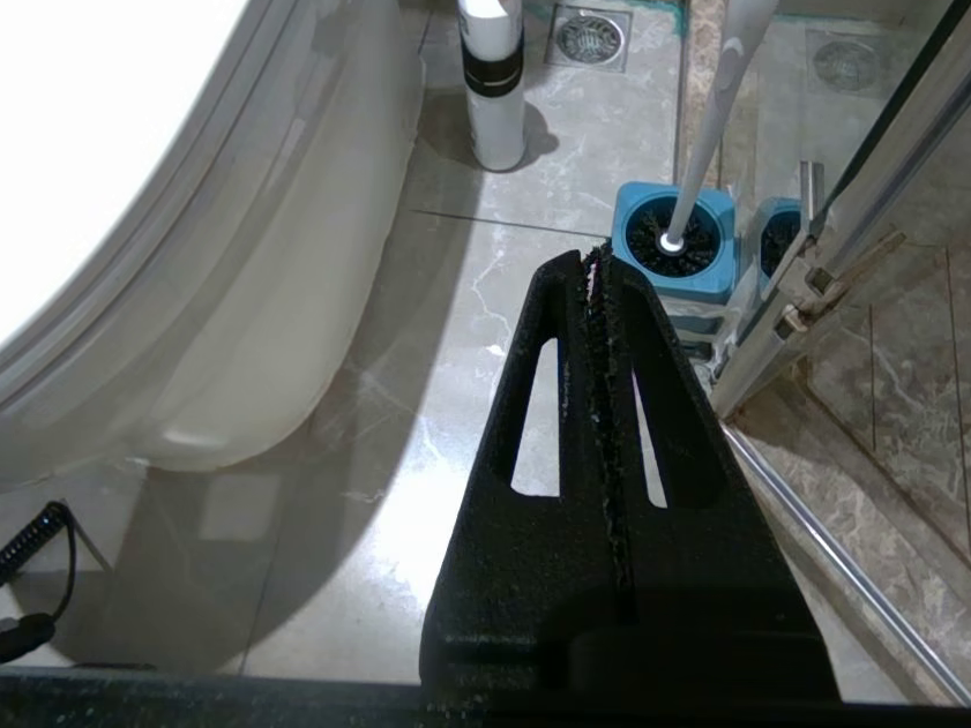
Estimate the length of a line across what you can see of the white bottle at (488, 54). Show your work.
Physical span ≈ 5.8 cm
Edges: (461, 54), (524, 54)
Span in pixels = 524 − 461 = 63 px
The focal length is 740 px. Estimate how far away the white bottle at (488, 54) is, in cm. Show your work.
Depth = focal length × physical span / span in pixels = 740 × 5.8 / 63 = 68.1 cm
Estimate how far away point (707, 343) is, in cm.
65.4
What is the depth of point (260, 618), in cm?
65.4
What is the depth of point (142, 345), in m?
0.379
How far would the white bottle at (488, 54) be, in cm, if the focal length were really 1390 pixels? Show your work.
Depth = focal length × physical span / span in pixels = 1390 × 5.8 / 63 = 128.0 cm
